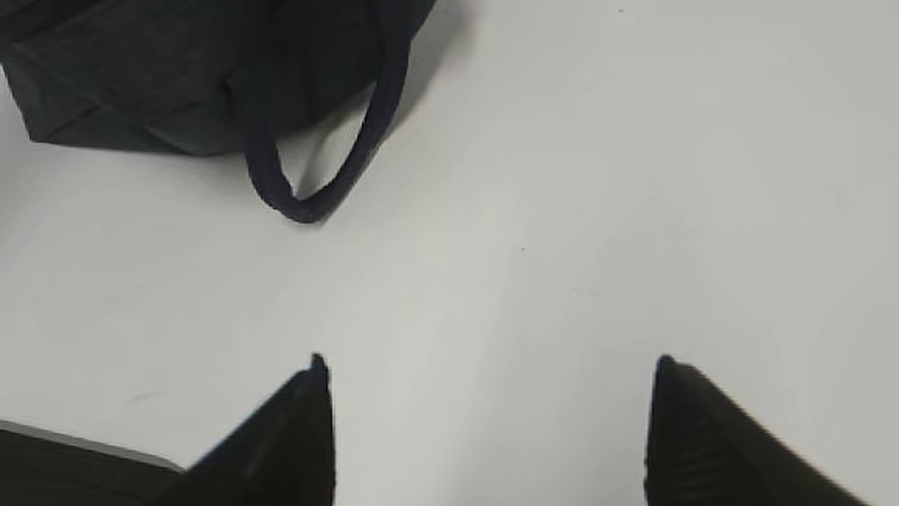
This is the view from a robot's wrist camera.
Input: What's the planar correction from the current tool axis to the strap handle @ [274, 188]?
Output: 0.105 m left; 0.053 m down
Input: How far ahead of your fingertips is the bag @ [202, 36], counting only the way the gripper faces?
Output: 0.240 m
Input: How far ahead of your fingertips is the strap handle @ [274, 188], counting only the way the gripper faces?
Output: 0.268 m
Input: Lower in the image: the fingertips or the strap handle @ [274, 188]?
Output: The fingertips
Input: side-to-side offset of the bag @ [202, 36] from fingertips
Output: 0.119 m left
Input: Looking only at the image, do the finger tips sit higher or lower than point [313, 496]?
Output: Higher
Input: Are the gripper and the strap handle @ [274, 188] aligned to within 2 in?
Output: No
